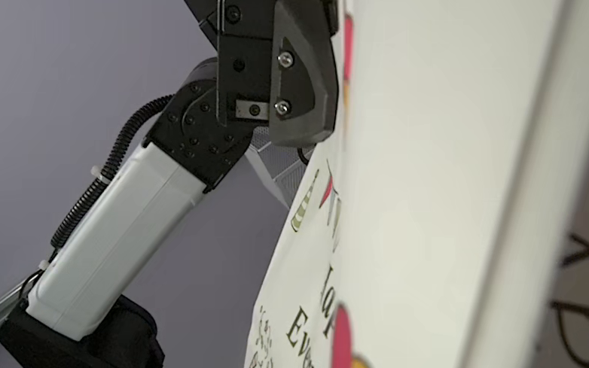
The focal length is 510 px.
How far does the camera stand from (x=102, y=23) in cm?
73.5

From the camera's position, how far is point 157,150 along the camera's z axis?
0.328m

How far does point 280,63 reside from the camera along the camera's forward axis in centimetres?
22.3

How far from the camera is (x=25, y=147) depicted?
73.6 cm

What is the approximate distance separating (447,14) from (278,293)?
0.171 metres

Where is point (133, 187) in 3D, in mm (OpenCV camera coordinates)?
(-102, 4, 340)

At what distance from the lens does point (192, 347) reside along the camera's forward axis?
858 mm

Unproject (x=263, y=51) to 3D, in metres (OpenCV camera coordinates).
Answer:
(-0.012, -0.054, 0.235)

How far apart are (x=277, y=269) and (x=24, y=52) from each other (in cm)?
62.1

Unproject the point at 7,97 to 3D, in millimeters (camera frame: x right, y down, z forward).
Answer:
(-373, -101, 718)

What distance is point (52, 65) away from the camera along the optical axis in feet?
2.381

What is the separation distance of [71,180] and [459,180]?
0.784 metres

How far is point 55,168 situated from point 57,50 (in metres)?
0.148

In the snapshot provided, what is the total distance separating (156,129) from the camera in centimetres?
32.4

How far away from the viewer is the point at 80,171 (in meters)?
0.762

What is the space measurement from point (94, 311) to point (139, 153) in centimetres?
12.6

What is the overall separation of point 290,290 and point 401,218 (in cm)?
14.5

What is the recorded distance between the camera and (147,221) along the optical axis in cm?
35.0
